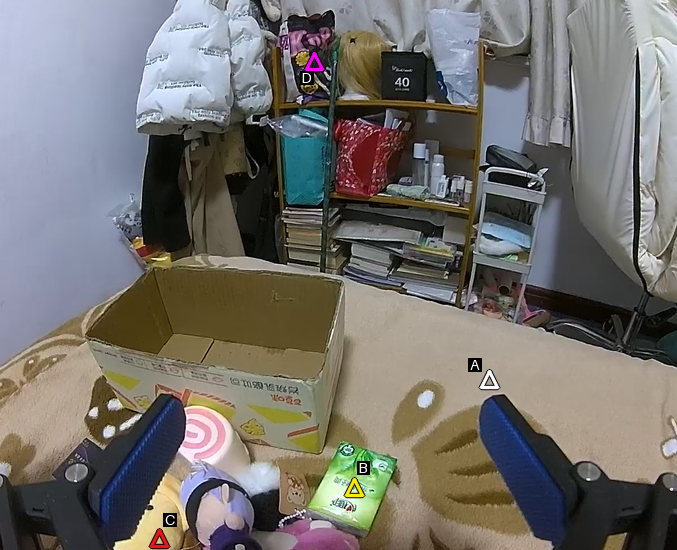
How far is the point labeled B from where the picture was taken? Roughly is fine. 25 centimeters
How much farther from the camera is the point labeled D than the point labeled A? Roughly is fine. 63 centimeters
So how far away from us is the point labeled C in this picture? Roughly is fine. 18 centimeters
